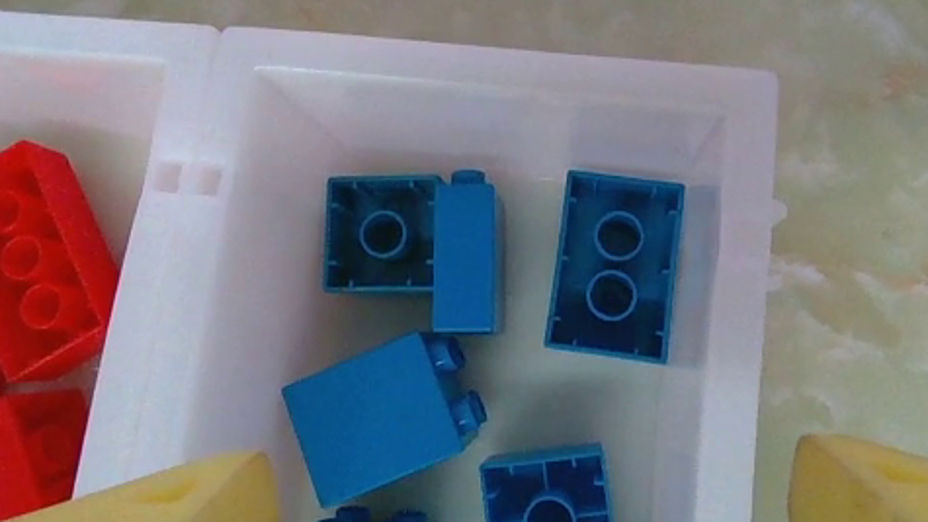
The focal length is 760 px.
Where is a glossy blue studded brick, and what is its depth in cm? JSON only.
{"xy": [622, 219], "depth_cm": 20.6}
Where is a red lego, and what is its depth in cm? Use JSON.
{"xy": [36, 259], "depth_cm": 22.3}
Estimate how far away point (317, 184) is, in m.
0.200
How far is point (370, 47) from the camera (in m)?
0.163
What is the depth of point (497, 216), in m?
0.206
